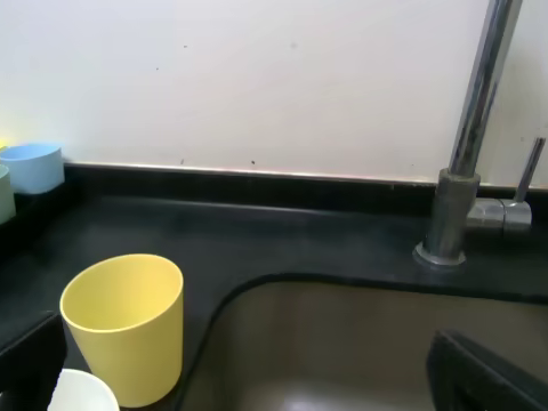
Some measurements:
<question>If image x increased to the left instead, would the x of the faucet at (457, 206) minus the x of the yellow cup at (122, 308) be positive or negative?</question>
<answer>Negative.</answer>
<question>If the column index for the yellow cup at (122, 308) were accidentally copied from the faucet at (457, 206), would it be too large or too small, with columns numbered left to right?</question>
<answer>Too large.</answer>
